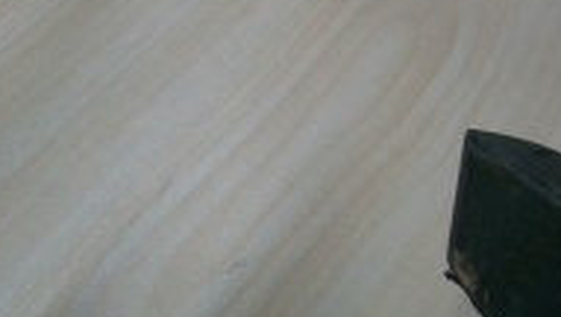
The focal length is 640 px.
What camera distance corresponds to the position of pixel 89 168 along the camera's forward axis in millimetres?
139

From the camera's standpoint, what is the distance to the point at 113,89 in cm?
15.1

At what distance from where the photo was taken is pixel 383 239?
0.144m

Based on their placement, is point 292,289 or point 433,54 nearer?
point 292,289

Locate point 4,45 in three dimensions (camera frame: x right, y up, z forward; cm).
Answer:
(-7.0, 2.9, 15.2)

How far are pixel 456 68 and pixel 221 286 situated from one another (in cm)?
8.5

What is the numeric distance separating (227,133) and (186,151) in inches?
0.43

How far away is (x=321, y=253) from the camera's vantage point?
140 millimetres

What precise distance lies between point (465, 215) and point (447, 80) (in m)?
0.079

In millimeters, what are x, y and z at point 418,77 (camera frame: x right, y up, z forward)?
(34, 21, 169)

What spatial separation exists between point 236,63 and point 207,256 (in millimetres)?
53

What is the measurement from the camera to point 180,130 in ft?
0.488

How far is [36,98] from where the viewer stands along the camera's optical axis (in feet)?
0.480

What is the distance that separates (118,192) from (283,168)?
0.038 m

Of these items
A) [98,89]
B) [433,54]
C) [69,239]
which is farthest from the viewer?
[433,54]

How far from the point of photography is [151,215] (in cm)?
13.6

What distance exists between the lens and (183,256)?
0.438ft

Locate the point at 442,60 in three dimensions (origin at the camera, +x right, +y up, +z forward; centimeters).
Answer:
(4.1, 2.6, 17.4)

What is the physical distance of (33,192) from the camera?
134mm

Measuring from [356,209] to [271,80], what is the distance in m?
0.038

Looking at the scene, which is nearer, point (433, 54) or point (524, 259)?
point (524, 259)

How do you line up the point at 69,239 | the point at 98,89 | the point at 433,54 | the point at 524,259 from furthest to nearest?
the point at 433,54 > the point at 98,89 > the point at 69,239 > the point at 524,259

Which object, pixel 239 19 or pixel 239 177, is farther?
pixel 239 19
